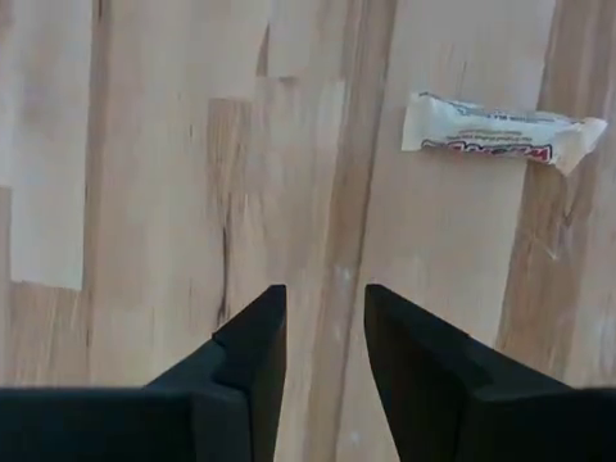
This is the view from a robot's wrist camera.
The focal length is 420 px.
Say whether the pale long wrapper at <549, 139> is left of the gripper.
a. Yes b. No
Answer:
b
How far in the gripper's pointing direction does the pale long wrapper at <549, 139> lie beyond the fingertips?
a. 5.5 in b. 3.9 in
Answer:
b
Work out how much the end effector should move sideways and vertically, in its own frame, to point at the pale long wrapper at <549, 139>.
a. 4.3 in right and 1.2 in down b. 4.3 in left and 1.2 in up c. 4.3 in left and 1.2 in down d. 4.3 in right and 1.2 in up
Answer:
d
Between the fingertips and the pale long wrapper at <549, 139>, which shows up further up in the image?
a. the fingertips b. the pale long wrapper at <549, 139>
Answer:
b
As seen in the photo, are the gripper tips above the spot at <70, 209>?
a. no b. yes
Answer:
a
